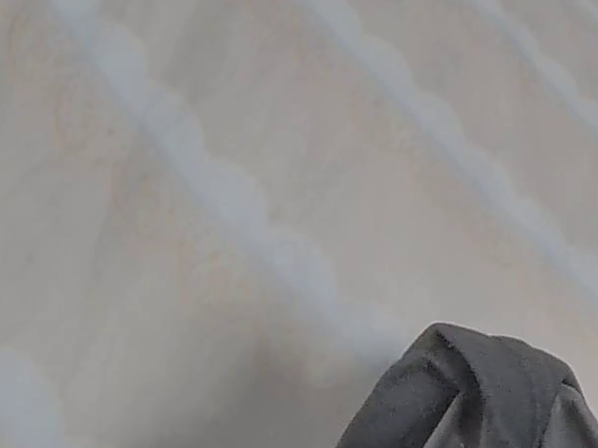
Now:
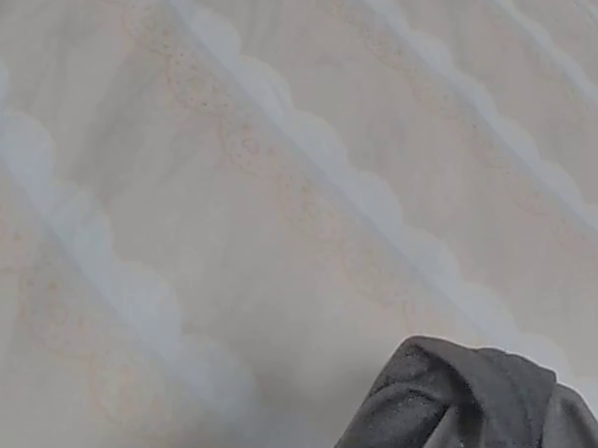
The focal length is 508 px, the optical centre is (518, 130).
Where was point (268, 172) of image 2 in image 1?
[342, 85]
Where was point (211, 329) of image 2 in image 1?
[295, 219]
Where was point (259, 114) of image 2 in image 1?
[331, 35]
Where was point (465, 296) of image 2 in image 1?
[518, 207]
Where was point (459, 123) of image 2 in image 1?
[506, 57]
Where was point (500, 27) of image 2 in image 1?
out of view
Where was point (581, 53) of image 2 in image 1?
out of view
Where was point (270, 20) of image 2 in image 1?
out of view
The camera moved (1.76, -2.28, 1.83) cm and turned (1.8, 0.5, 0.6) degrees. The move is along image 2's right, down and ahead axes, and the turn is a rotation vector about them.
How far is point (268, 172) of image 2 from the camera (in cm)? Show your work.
In image 1: (342, 85)
Lens distortion: too large to triangulate
Depth by eye ≈ 15.2 cm
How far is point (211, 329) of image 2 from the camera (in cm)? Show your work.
In image 1: (295, 219)
Lens distortion: too large to triangulate
Depth by eye ≈ 11.8 cm
